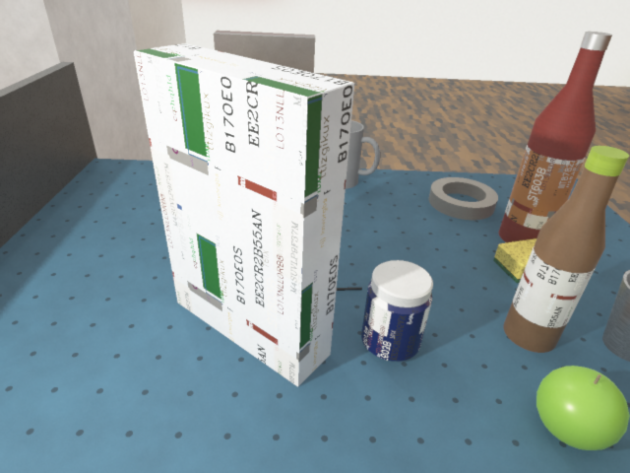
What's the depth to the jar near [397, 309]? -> 17.0 inches
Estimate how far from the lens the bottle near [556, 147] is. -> 22.8 inches
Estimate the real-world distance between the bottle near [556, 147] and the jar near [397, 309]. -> 13.4 inches
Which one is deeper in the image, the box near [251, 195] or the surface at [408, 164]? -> the surface at [408, 164]
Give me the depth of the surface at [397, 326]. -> 17.4 inches
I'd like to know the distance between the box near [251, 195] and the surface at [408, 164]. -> 103.2 inches
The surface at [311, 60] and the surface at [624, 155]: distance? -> 83.4 inches
